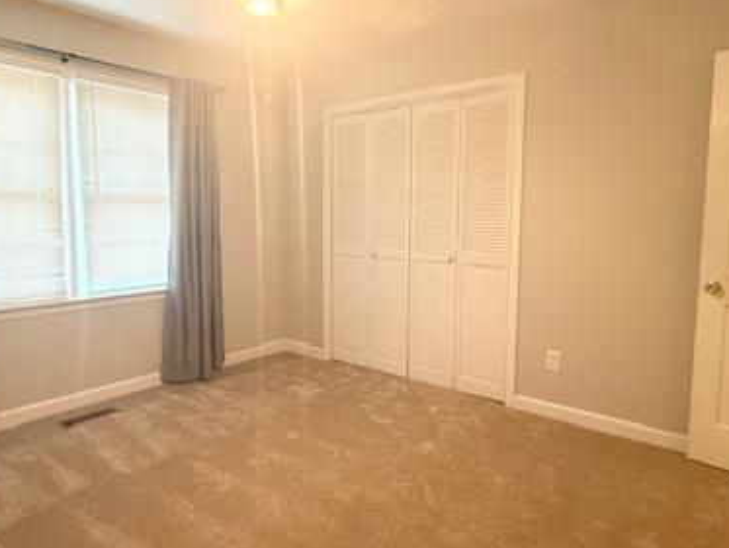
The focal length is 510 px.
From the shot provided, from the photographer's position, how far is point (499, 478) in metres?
2.52

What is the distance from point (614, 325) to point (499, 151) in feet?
4.20

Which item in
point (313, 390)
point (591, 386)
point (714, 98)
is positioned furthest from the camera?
point (313, 390)

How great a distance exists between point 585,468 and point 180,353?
108 inches

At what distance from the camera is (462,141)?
3510mm

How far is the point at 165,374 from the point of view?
375 cm

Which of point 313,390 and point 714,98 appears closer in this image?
point 714,98

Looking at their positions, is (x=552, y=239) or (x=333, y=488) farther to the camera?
(x=552, y=239)

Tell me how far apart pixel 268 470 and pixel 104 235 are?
200 cm

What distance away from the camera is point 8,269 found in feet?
9.82

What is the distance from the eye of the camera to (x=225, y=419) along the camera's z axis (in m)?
3.14

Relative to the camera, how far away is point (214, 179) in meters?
3.86

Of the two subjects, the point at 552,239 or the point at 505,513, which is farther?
the point at 552,239

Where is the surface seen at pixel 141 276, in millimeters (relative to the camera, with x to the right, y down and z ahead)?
(-1623, 21, 3674)

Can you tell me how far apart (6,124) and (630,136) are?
11.7 feet

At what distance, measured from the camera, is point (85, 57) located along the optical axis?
3.17 m

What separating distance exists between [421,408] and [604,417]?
108 cm

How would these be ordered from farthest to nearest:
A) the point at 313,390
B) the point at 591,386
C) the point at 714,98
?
the point at 313,390, the point at 591,386, the point at 714,98

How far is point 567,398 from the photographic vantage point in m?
3.21

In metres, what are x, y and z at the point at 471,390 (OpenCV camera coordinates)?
(0.74, 0.81, 3.62)

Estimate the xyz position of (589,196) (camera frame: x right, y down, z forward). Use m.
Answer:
(1.31, -0.45, 3.04)

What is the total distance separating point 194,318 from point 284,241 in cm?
118

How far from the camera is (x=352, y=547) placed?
6.52 ft
